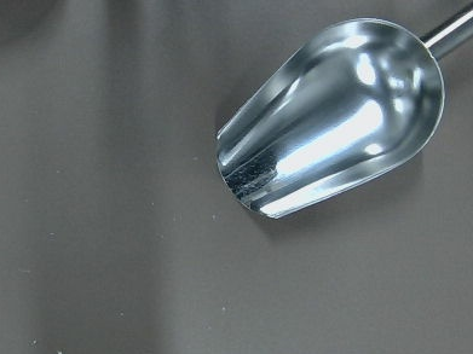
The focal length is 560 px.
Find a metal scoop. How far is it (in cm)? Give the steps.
Pixel: (352, 105)
Edges: (363, 19), (425, 142)
Size in pixels = sqrt((425 - 363)**2 + (142 - 19)**2) = 138 px
True size ~ 8.5 cm
Depth = focal length * true size / size in pixels = 560 * 8.5 / 138 = 34.5 cm
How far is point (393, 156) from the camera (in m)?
0.359
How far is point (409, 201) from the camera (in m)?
0.375
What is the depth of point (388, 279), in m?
0.372
